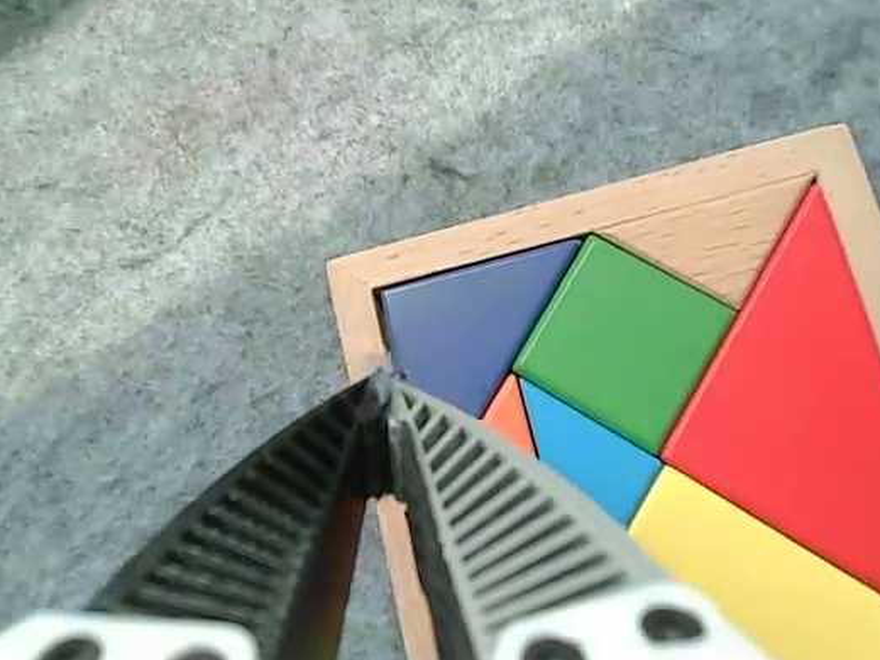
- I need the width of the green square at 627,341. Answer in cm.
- Just about 3.4 centimetres.
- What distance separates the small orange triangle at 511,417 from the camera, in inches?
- That's 6.5 inches.
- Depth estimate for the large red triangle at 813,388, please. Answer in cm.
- Roughly 15.6 centimetres from the viewpoint.
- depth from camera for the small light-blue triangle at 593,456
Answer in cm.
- Approximately 16.1 centimetres.
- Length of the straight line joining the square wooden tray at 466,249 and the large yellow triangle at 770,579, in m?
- About 0.092 metres apart.
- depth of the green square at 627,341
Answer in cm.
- Estimated at 16.3 centimetres.
